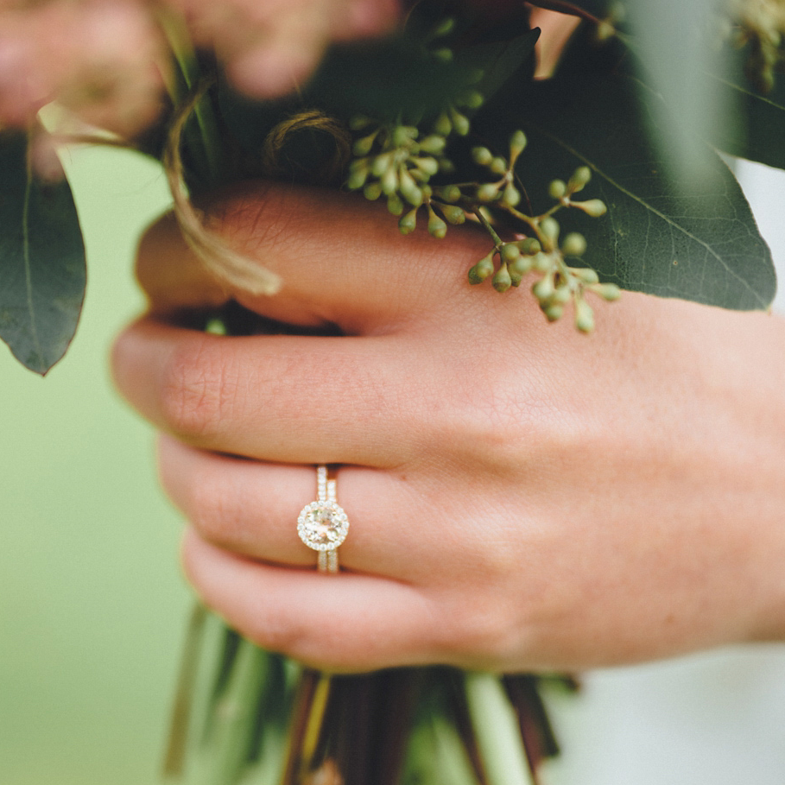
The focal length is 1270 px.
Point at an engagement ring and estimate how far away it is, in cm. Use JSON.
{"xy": [324, 524], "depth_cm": 20.4}
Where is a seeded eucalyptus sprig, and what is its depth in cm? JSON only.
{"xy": [483, 207], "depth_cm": 17.7}
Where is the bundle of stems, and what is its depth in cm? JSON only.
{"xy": [344, 712], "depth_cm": 23.6}
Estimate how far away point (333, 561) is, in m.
0.208
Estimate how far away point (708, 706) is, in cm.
30.9
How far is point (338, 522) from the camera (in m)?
0.203
